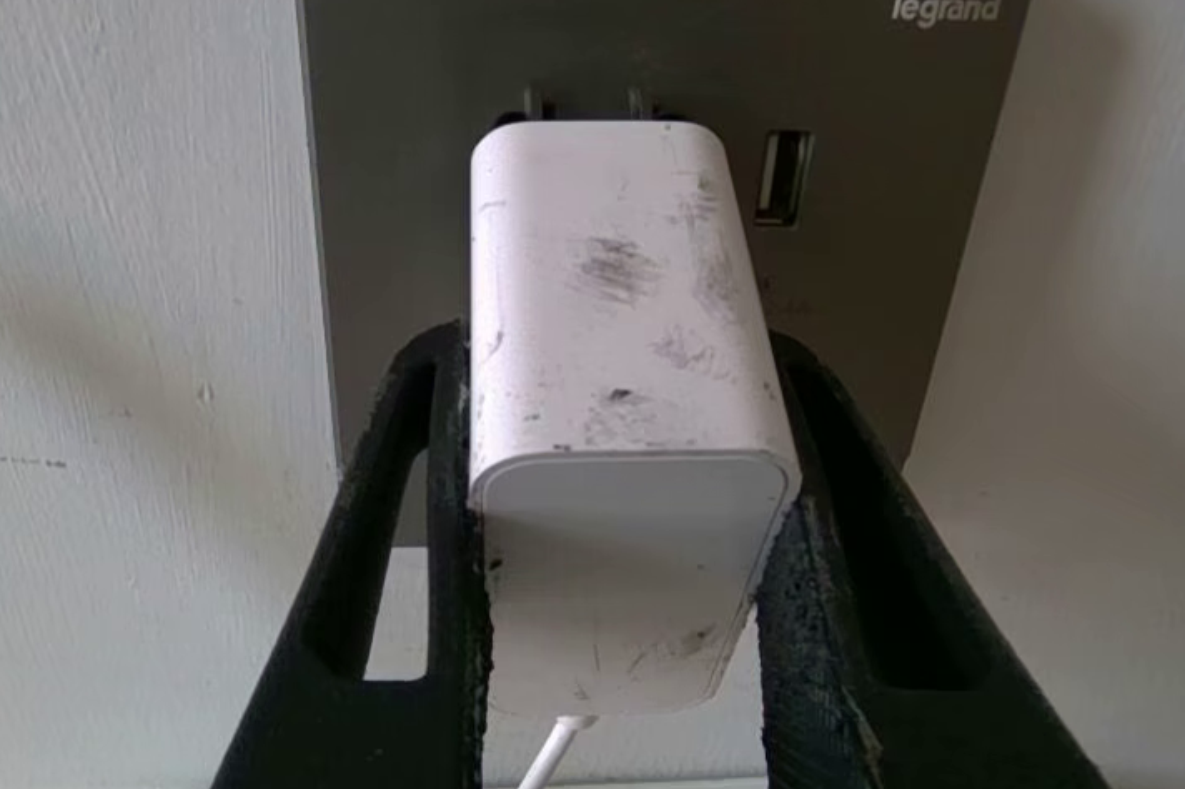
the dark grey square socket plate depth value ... 13.0 centimeters
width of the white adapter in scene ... 2.9 centimeters
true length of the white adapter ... 6.8 centimeters
